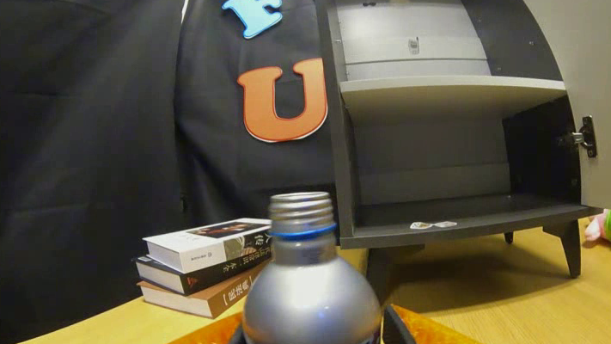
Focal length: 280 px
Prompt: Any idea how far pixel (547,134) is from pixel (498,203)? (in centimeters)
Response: 16.0cm

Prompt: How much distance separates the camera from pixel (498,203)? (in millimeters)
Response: 366mm

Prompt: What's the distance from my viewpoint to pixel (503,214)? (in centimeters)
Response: 29.0cm

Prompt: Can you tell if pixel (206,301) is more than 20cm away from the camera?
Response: yes

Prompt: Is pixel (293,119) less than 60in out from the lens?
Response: yes

